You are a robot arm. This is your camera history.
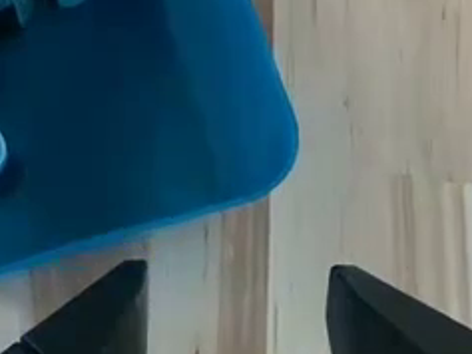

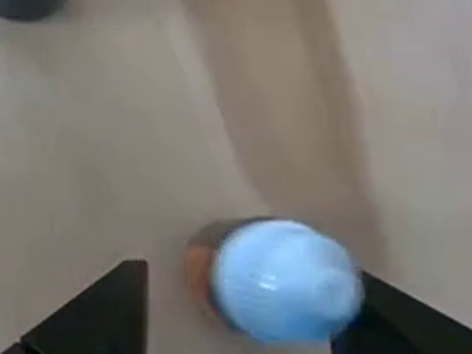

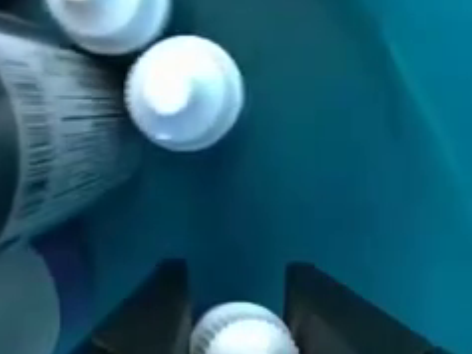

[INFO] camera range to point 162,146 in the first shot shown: 10 in
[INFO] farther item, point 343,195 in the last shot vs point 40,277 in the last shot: point 343,195 in the last shot
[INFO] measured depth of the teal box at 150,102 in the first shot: 10 in
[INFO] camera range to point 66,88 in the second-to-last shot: 5 in
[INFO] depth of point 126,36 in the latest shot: 4 in
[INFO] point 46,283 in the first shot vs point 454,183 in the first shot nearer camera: point 46,283 in the first shot
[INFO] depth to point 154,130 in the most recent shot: 4 in
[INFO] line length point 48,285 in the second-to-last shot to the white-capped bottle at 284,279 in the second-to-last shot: 2 in
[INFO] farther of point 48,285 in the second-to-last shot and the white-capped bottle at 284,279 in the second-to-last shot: point 48,285 in the second-to-last shot
